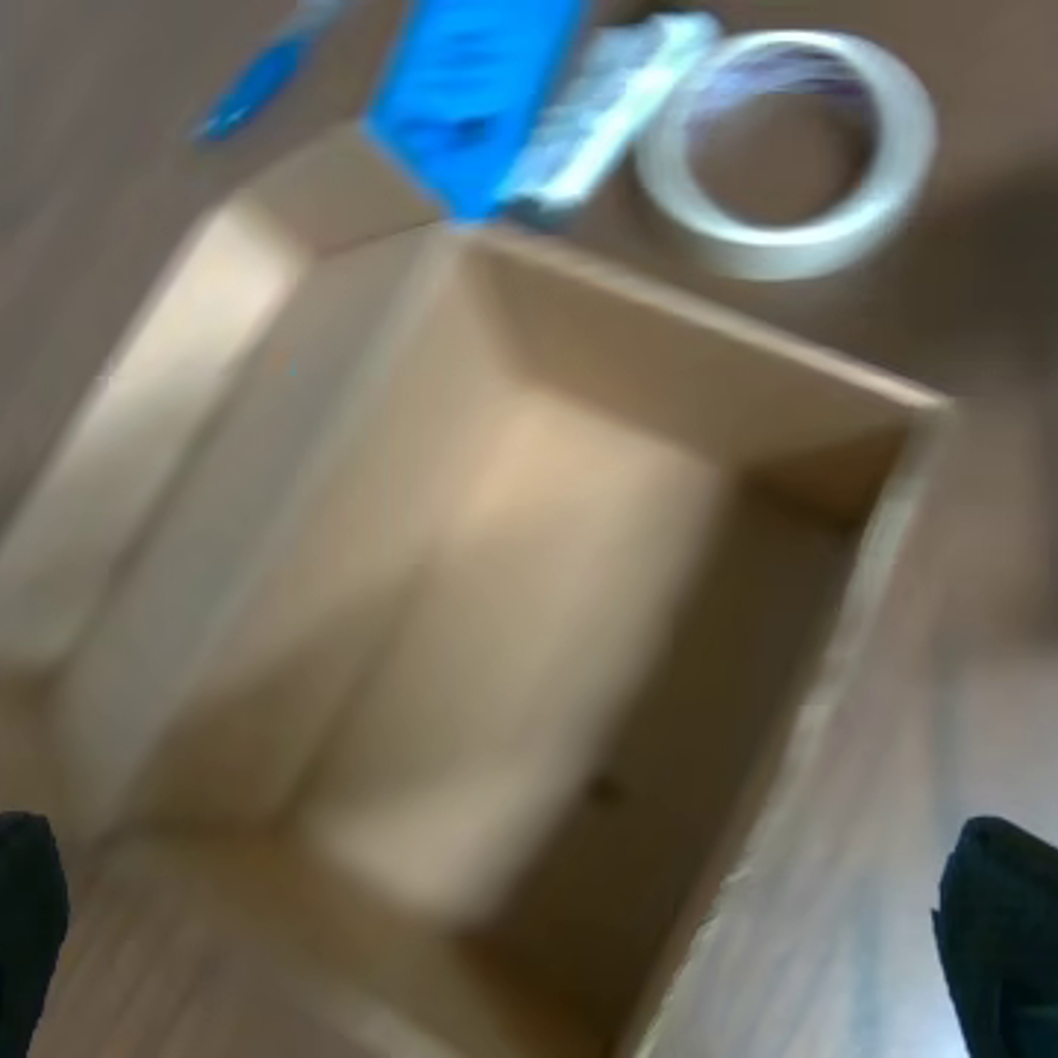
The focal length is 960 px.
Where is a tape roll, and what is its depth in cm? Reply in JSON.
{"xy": [827, 63], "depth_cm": 36.8}
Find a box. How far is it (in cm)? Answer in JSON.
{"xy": [415, 606], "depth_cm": 34.3}
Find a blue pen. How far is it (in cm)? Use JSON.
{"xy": [271, 69], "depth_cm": 42.0}
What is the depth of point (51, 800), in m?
0.349
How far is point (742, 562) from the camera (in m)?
0.323
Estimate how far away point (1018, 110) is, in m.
0.351
